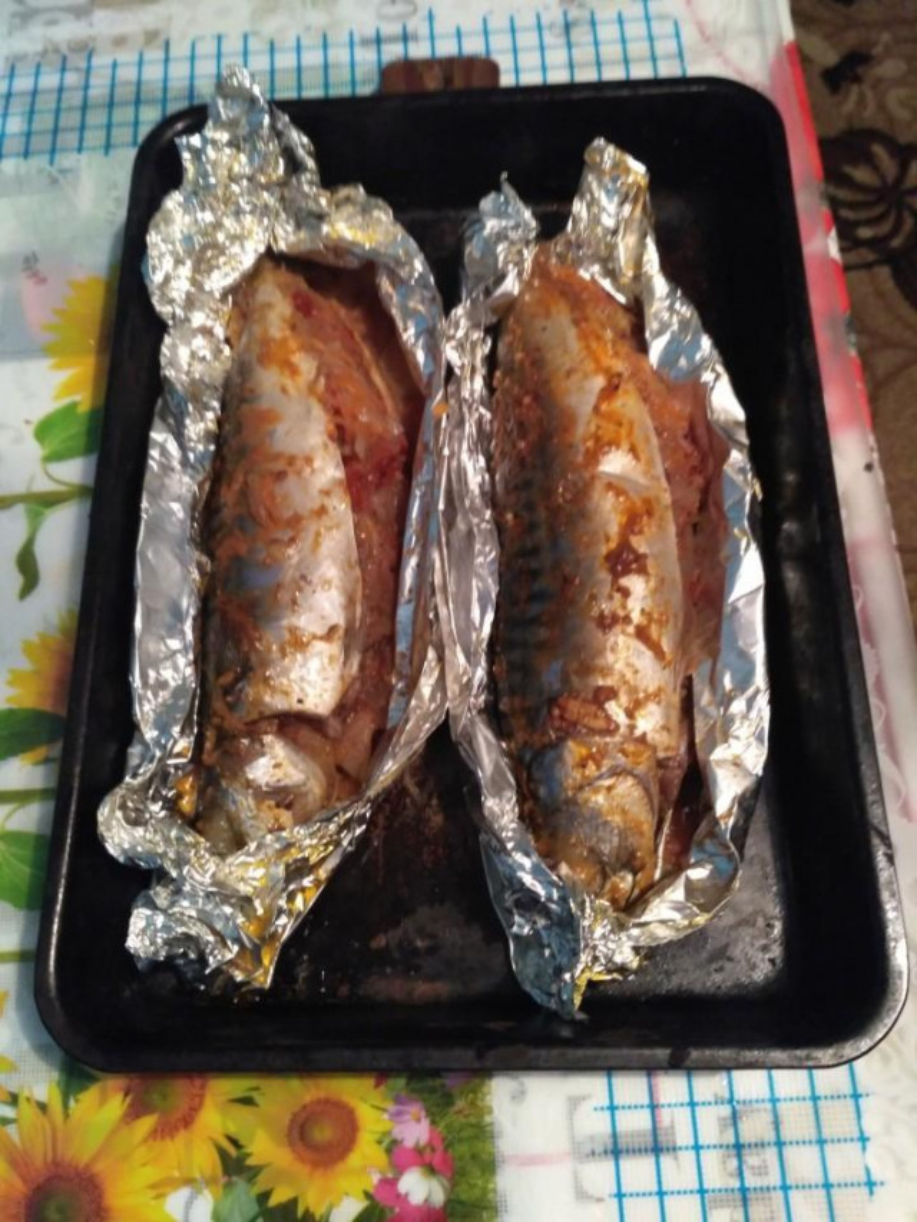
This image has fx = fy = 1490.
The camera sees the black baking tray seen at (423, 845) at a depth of 50.6cm.
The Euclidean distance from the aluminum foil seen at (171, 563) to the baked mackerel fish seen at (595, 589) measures 14.6cm.
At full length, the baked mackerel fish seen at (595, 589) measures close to 27.6cm.
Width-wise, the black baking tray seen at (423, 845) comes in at 26.8cm.
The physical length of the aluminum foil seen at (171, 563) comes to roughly 29.9cm.
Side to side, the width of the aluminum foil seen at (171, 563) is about 9.9cm.
